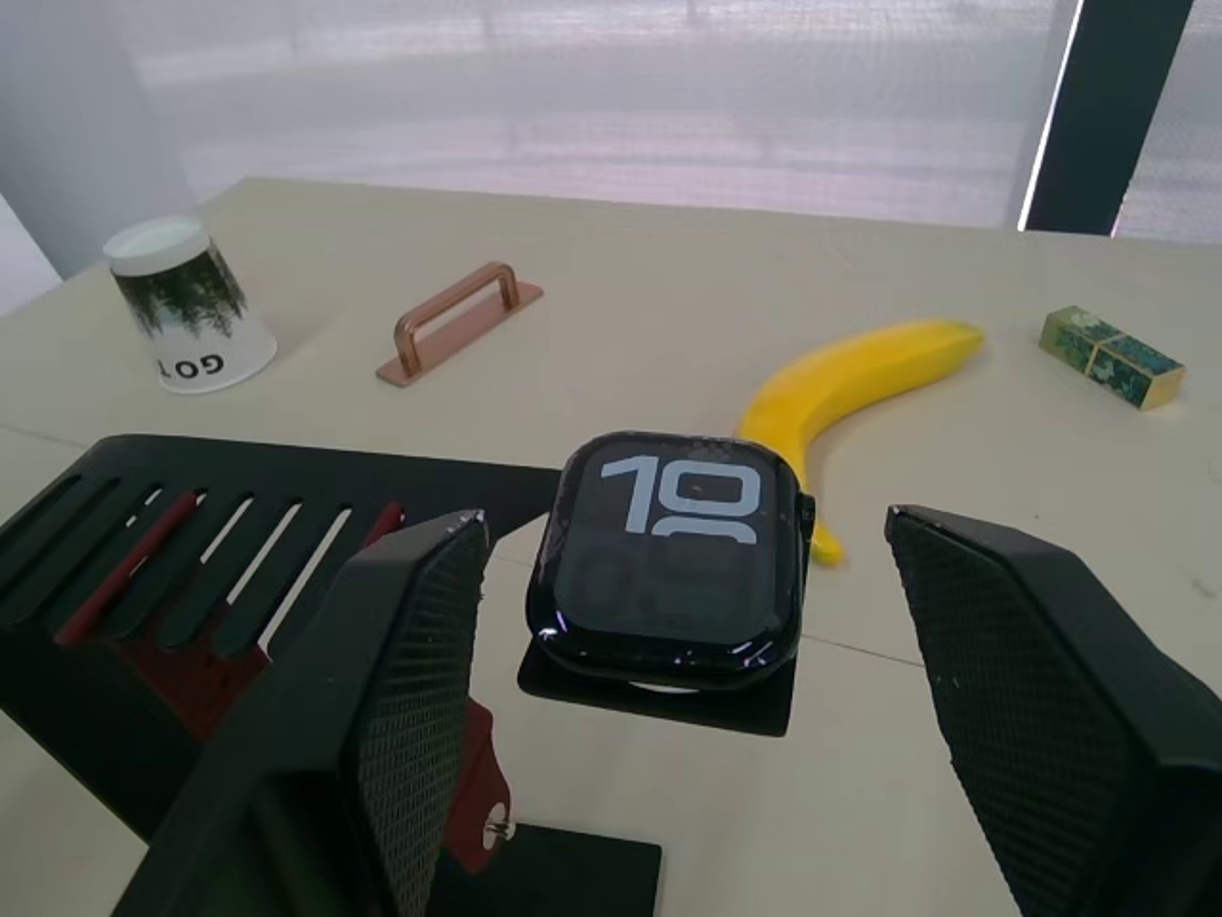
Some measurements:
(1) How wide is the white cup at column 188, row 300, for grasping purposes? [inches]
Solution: Approximately 2.5 inches
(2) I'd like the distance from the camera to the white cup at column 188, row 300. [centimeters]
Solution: Approximately 45.5 centimeters
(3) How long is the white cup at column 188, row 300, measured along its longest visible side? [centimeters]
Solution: Approximately 11.2 centimeters
